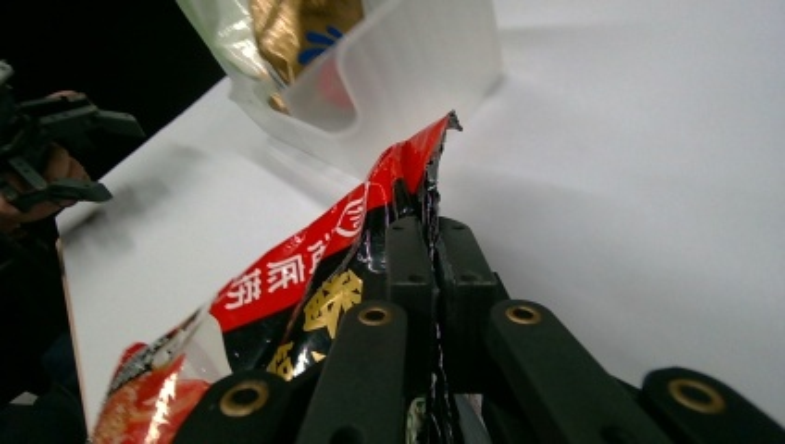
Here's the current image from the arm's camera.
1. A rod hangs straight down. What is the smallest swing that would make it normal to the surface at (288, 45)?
about 45 degrees
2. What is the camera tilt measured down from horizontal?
about 41 degrees
